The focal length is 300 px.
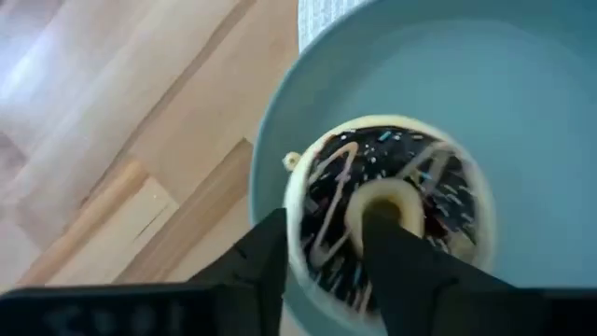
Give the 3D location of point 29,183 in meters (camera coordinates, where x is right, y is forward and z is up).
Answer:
(-0.163, 0.179, -0.008)

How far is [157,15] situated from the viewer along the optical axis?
0.544 feet

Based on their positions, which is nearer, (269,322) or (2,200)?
(269,322)

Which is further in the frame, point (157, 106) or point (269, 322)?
point (157, 106)

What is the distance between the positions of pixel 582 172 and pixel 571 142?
0.01 metres

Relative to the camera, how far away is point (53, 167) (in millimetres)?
177

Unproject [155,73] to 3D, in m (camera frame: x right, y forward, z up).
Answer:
(-0.081, 0.166, 0.054)

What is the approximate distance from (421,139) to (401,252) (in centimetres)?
4.6

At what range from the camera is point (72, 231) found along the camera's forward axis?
175mm

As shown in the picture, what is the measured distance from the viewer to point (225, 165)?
0.16m

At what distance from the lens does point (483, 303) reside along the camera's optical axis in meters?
0.05

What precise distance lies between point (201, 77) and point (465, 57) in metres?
0.13

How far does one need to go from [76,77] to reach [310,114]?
0.14 metres

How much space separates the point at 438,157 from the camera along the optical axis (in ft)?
0.34

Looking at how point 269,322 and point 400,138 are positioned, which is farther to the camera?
point 400,138

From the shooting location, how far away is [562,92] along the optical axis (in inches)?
5.27

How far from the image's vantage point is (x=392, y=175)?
0.346 ft

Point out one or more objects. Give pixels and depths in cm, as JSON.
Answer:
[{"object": "blue plate", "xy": [522, 104], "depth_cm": 13.7}, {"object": "chocolate donut", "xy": [387, 210], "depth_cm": 10.8}]
